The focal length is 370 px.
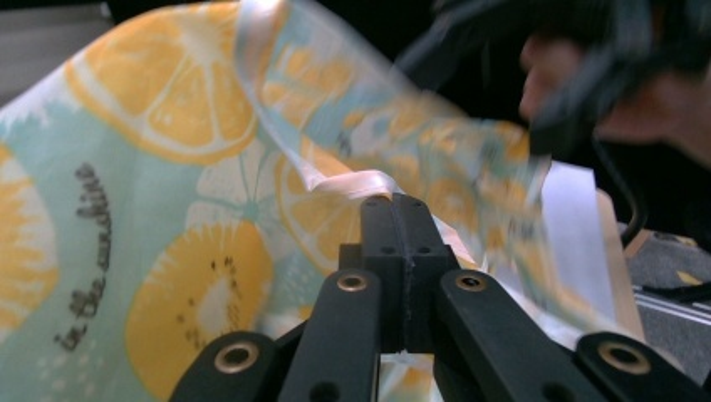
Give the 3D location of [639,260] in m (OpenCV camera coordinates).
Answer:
(1.006, 0.210, 1.279)

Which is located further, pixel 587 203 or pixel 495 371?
pixel 587 203

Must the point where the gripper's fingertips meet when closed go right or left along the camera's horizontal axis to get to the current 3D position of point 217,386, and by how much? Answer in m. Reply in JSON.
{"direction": "left", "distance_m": 0.029}

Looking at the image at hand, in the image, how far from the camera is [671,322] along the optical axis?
1.077m

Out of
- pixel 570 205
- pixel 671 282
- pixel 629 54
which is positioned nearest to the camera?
pixel 629 54

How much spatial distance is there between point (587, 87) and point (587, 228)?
0.271 meters

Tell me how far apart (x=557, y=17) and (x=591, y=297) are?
21.5 centimetres

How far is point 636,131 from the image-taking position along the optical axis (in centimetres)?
21.6

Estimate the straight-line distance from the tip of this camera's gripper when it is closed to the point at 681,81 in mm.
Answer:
178

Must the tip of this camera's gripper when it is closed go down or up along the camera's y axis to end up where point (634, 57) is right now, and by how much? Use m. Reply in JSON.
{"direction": "up", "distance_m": 0.055}

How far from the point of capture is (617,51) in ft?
0.397

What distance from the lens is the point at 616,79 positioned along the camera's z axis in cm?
12.3

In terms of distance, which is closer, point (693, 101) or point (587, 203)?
point (693, 101)

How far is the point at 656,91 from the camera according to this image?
7.32 inches

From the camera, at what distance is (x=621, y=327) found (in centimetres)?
26.7

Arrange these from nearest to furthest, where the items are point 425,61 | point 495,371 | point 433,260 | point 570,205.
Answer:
point 495,371, point 433,260, point 425,61, point 570,205

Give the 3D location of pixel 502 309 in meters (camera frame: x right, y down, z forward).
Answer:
(0.025, 0.019, 0.063)

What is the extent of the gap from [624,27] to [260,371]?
154 mm

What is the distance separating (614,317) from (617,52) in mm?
231

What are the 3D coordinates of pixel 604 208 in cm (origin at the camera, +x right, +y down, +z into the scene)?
(25.6, 0.7, 37.3)

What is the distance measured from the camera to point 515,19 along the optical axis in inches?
6.63

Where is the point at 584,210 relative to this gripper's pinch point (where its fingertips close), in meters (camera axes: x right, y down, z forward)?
(0.221, 0.002, 0.252)

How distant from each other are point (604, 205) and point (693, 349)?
103.6 centimetres

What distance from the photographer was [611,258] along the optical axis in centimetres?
31.8

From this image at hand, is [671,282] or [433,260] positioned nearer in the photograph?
[433,260]

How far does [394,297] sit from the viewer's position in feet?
0.262

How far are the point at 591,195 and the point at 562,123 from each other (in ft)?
1.066
